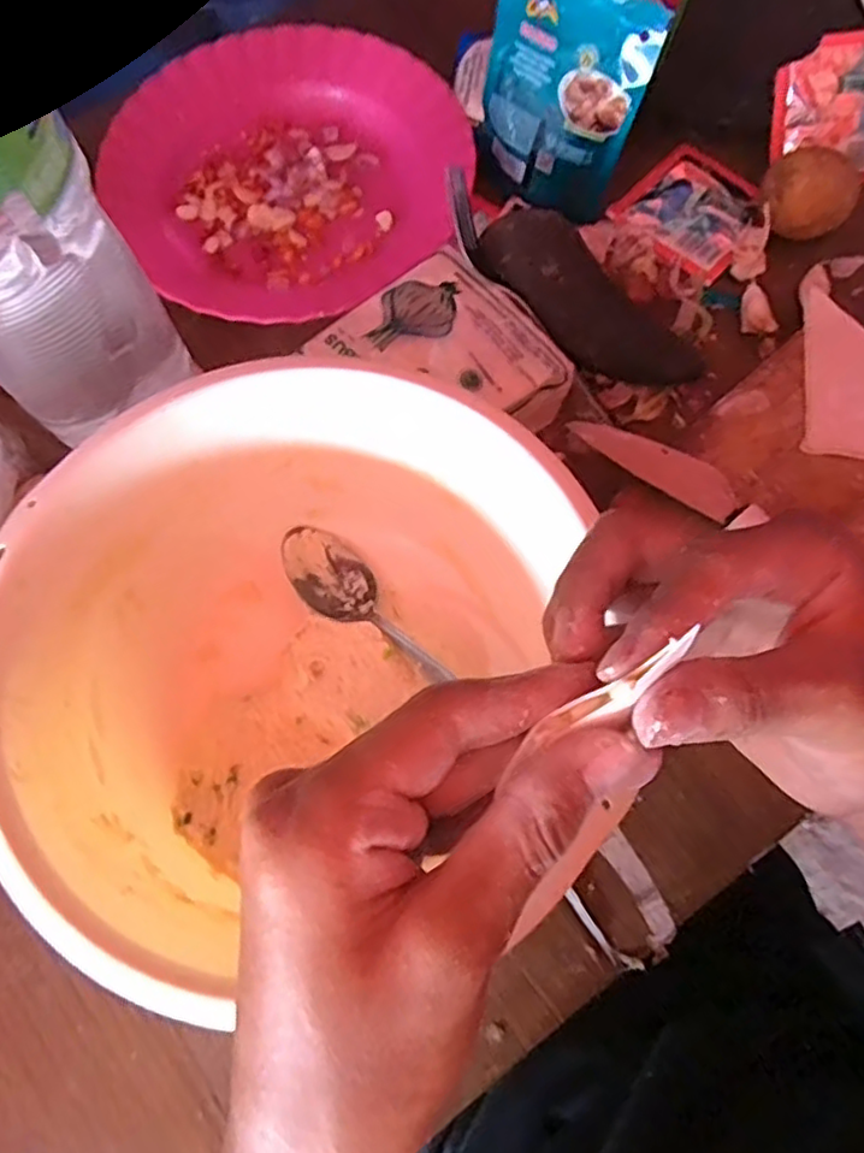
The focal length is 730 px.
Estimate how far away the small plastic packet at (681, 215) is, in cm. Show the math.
Opposite edges: (622, 195), (729, 267)
Physical size ≈ 7.9 cm
Apparent size = √((729 − 622)² + (267 − 195)²) = 129 px
Distance from the camera = focal length × physical size ÷ apparent size = 730 × 7.9 ÷ 129 = 44.7 cm
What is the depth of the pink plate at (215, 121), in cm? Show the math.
Opposite edges: (94, 173), (475, 173)
Physical size ≈ 23.1 cm
Apparent size = 475 − 94 = 381 px
Distance from the camera = focal length × physical size ÷ apparent size = 730 × 23.1 ÷ 381 = 44.3 cm
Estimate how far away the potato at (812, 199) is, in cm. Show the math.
Opposite edges: (762, 183), (863, 183)
Physical size ≈ 5.9 cm
Apparent size = 863 − 762 = 101 px
Distance from the camera = focal length × physical size ÷ apparent size = 730 × 5.9 ÷ 101 = 42.6 cm
